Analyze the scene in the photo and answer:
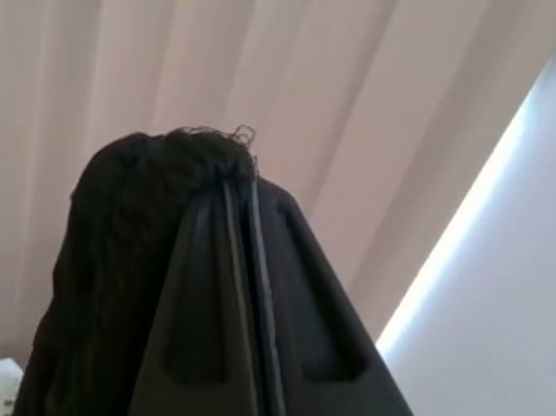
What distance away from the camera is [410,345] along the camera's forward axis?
1.10 meters

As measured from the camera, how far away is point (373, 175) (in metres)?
0.96

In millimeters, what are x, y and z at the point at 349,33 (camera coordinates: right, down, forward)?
(93, -233, 823)

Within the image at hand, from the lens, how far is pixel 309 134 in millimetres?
903

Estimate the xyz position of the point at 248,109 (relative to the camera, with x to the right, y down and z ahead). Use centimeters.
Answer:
(-4.3, -14.2, 86.1)

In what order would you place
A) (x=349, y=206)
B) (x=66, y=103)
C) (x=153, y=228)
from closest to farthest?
1. (x=153, y=228)
2. (x=66, y=103)
3. (x=349, y=206)

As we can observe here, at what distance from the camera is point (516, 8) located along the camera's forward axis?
2.752ft

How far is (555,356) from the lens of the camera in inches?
31.63

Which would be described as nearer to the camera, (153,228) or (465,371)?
(153,228)

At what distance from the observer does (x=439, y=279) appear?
1063 millimetres

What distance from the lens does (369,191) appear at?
38.43 inches

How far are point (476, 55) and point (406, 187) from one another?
22.2 cm

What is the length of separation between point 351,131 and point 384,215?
17.3cm

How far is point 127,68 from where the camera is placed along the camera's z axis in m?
0.80

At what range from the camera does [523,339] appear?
858 mm

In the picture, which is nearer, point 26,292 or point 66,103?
point 66,103

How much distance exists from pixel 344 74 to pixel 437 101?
0.15 meters

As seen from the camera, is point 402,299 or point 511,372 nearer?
point 511,372

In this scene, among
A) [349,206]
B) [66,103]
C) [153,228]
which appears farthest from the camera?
[349,206]

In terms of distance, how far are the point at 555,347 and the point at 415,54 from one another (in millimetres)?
425

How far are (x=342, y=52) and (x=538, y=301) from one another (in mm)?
428

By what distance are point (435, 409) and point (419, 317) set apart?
0.16 m

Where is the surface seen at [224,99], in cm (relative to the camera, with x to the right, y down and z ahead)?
(-7.6, -15.3, 84.8)
